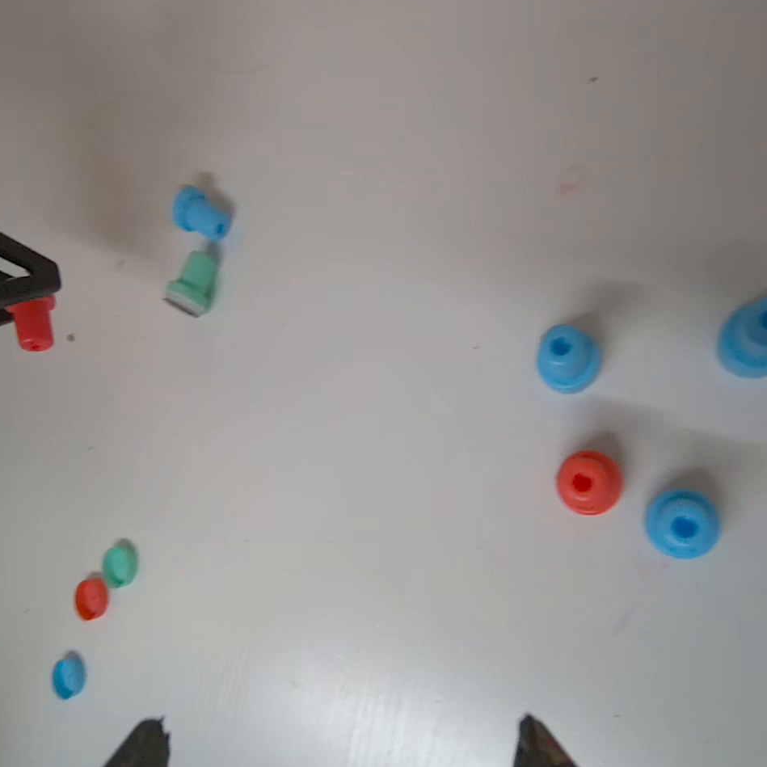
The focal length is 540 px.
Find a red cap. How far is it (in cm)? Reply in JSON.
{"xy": [588, 484], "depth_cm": 22.8}
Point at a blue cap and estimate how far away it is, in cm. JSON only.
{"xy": [680, 517], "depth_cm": 21.2}
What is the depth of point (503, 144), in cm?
26.2
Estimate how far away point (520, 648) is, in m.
0.249
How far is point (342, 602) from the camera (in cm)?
28.9
